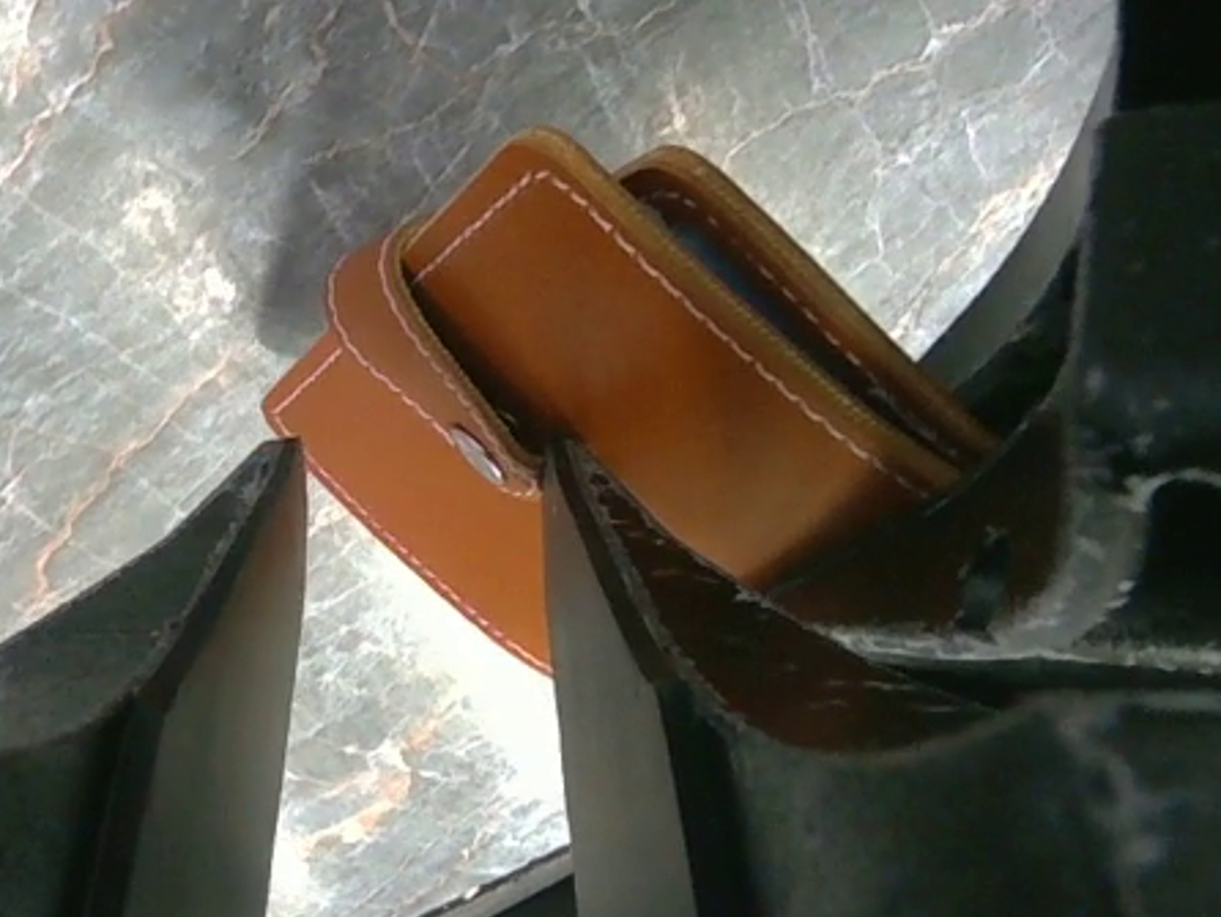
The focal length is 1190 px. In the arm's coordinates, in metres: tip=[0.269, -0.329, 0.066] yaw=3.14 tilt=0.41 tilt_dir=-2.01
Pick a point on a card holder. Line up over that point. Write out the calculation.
Card holder: pixel (652, 357)
Going straight down, the gripper lands at: (408, 418)
Gap right in the image ≈ 0.021 m
Gap up in the image ≈ 0.026 m
Image right, in the arm's axes = (cos(yaw), sin(yaw)) = (cos(3.14), sin(3.14)) = (-1.000, 0.002)
Image up, in the arm's axes = (-sin(yaw), cos(yaw)) = (-0.002, -1.000)
Move = gap right × image right + gap up × image up = 0.021 × (-1.000, 0.002) + 0.026 × (-0.002, -1.000) = (-0.021, -0.026) m
Goal = tip + move = (0.269, -0.329) + (-0.021, -0.026) = (0.248, -0.355) m
Distance to move = √((-0.021)² + (-0.026)²) = 0.033 m
Lined up to begin with (within 0.02 m)? 0.033 ≥ 0.02, so no
